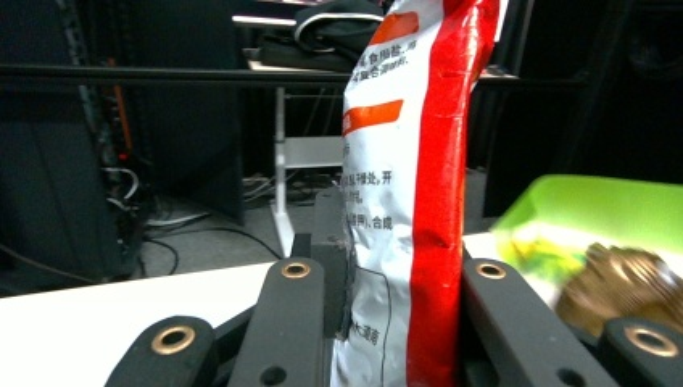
[request] What's farther from the viewpoint: the spot at (x=261, y=208) or the spot at (x=355, y=155)?
[reply] The spot at (x=261, y=208)
[request] Estimate how far from the lens the spot at (x=37, y=245) is.
[reply] 102.0 centimeters
[request] How far is the spot at (x=197, y=287) from me, looking through this camera?
[reply] 35.8 centimeters
[request] Depth estimate for the spot at (x=564, y=244), please.
[reply] 18.7 centimeters
[request] Next, the distance between the spot at (x=471, y=244) and the spot at (x=261, y=208).
[reply] 141.1 centimeters
